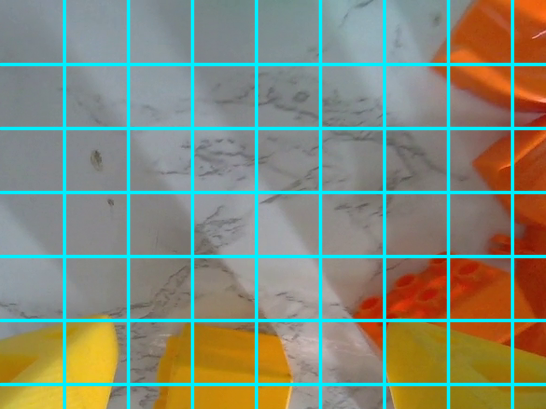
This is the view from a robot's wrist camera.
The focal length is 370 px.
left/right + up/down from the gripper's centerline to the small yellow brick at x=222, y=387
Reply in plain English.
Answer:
Move 0.9 centimetres to the left and 2.8 centimetres down to align with the small yellow brick at x=222, y=387.
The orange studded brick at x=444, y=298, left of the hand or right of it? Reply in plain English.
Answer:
Confirmed: right.
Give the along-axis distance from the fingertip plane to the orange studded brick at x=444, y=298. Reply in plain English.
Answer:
The orange studded brick at x=444, y=298 is 2.4 centimetres ahead.
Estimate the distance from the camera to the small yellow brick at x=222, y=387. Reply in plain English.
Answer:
Roughly 11.4 centimetres from the viewpoint.
